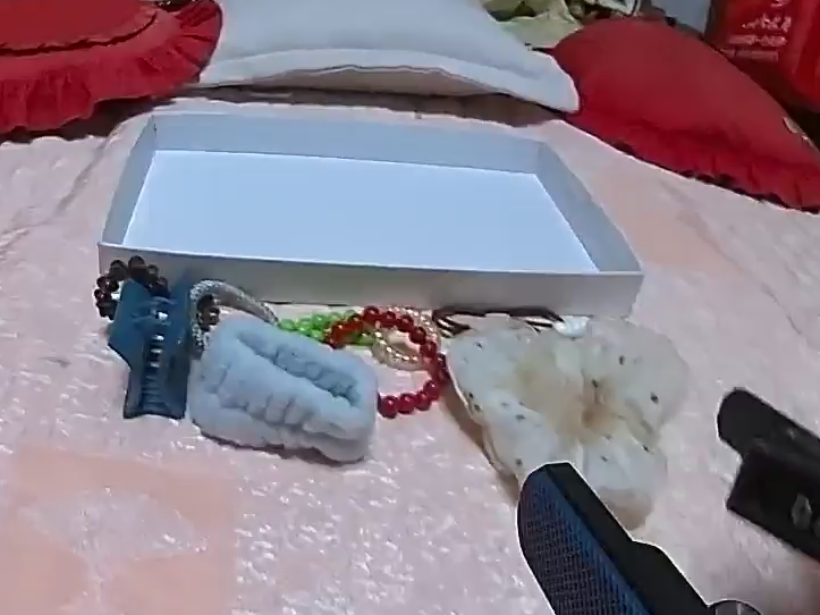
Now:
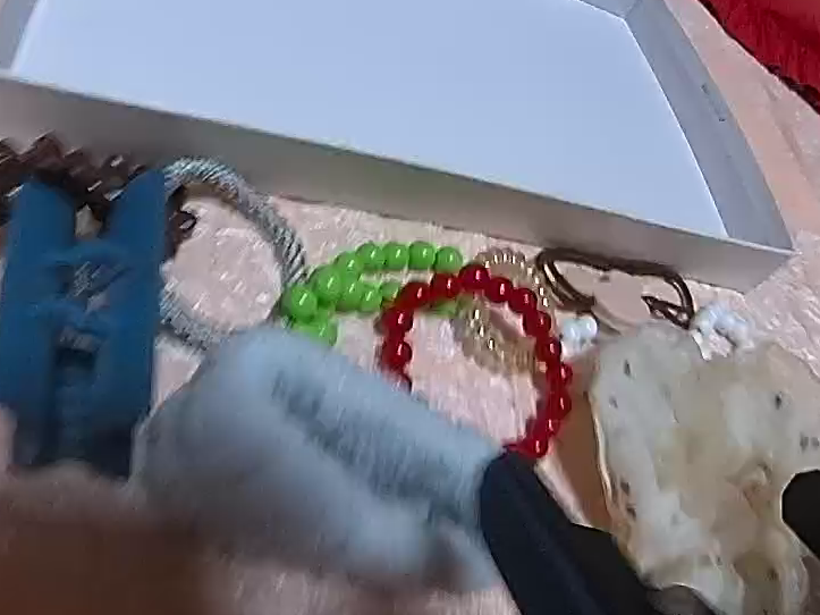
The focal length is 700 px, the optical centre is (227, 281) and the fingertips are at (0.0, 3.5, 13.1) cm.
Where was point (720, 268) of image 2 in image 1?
[588, 299]
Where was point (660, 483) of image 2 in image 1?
[495, 388]
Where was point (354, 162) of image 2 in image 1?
[311, 269]
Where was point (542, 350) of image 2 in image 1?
[425, 349]
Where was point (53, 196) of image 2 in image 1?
[139, 287]
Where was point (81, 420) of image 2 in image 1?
[157, 393]
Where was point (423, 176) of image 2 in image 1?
[353, 271]
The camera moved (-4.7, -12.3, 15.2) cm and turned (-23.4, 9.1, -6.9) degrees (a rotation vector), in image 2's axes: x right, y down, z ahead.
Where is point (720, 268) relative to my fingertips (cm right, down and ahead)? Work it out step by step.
Match in image 1: (588, 299)
Lens distortion: too large to triangulate
Depth by eye ≈ 24.2 cm
Right of the camera ≈ 20.8 cm
Down from the camera ≈ -0.5 cm
Offset = (right, down, depth) - fingertips = (20.8, -0.5, 24.2) - (0.0, 3.5, 13.1) = (20.8, -4.0, 11.1) cm
If I closed now, would that point be between the fingertips? no
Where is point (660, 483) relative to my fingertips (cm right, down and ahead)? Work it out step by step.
Match in image 1: (495, 388)
Lens distortion: large, but it mostly cancels out here
Corrected for the turn = (495, 388) rotated by (23.4, -9.1, 6.9) degrees = (379, 123)
Parallax in y = 123 - 483 = -360 px
Pixels from centre = 123 - 281 = -158 px
Depth = (focal length · move down - pixels from centre · move ahead) / parallax = (700 · (-12.3) - (-158) · 15.2) / (-360) = (-8610 - (-2401.6)) / (-360) = -6208.4 / (-360) = 17.2 cm
Right of the camera ≈ 12.8 cm
Down from the camera ≈ 6.0 cm
Offset = (right, down, depth) - fingertips = (12.8, 6.0, 17.2) - (0.0, 3.5, 13.1) = (12.8, 2.5, 4.1) cm
If I closed now, would that point be between the fingertips? no
